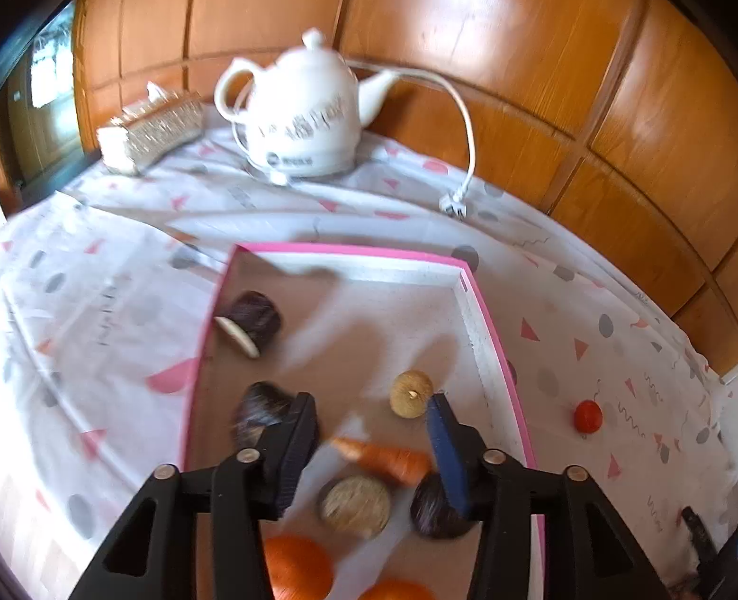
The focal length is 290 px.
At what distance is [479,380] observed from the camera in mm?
194

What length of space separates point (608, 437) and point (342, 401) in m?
0.262

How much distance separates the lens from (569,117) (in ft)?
0.881

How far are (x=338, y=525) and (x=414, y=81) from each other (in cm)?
48.0

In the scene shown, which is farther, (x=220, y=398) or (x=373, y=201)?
(x=373, y=201)

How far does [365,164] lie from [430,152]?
0.102 meters

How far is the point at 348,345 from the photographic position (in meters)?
0.194

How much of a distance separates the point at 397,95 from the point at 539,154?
8.69 inches

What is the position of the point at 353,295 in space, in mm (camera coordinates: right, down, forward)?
(-12, -4, 223)

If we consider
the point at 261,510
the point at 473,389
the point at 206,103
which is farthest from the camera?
the point at 206,103

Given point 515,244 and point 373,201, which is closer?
point 373,201

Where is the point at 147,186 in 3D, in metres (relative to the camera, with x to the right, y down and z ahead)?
(-0.300, -0.163, 0.291)

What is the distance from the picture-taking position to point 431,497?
11.4 cm

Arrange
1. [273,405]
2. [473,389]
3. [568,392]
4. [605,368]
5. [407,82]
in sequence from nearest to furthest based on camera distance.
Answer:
[273,405]
[473,389]
[568,392]
[605,368]
[407,82]

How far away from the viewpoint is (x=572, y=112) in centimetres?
26.0

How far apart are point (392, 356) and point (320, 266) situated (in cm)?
8.8

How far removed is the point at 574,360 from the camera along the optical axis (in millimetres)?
239

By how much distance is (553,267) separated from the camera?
287 mm

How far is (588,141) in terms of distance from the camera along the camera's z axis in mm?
277

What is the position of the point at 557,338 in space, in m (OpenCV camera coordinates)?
(0.193, 0.035, 0.252)

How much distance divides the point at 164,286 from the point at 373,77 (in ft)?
1.052

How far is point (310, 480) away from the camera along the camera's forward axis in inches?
5.24

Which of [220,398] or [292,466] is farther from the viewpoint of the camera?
[220,398]
